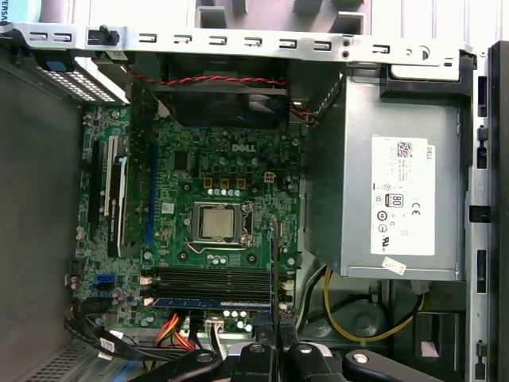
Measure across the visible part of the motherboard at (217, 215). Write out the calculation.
Actual span ≈ 24.1 cm
Edge pixels: (80, 202), (297, 223)
Apparent span = √((297 - 80)² + (223 - 202)²) = 218 px
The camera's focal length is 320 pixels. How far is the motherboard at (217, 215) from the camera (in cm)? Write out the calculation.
Depth = focal length · actual span / apparent span = 320 · 24.1 / 218 = 35.4 cm
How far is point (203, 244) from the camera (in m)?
0.344
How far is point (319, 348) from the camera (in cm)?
11.0
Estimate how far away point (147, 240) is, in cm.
34.4
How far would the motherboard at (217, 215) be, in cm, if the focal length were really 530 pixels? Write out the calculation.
Depth = focal length · actual span / apparent span = 530 · 24.1 / 218 = 58.6 cm
